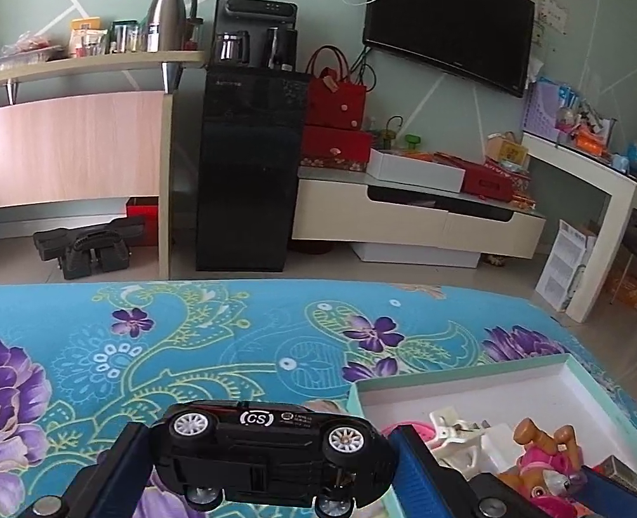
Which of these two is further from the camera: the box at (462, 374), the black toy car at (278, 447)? box
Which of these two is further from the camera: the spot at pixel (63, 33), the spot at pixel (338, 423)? spot at pixel (63, 33)
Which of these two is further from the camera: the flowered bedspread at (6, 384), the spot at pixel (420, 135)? spot at pixel (420, 135)
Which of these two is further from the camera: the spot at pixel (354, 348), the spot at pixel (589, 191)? spot at pixel (589, 191)
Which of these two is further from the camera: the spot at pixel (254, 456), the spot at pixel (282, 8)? spot at pixel (282, 8)
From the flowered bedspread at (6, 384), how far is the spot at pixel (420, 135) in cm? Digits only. 184.8
